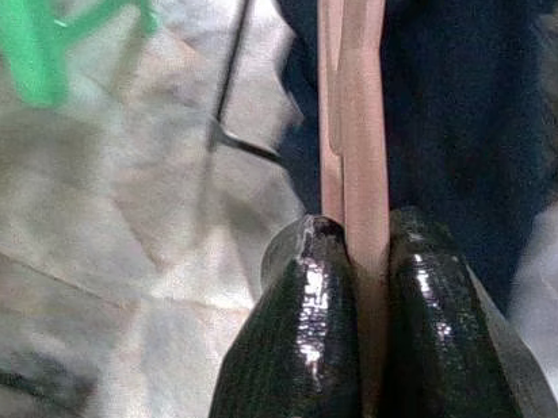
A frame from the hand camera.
Where along the depth axis is the spot at pixel (x=389, y=333), counting from the camera? Tell me briefly.
Answer: Depth: 7.0 cm.
depth of the spot at pixel (x=172, y=319)
Tell me briefly.
Answer: Around 83.3 cm.
In three-dimensional space, how far apart are the spot at pixel (x=195, y=140) and the spot at pixel (x=389, y=333)? Tell me briefly.
Answer: Approximately 96.1 cm.
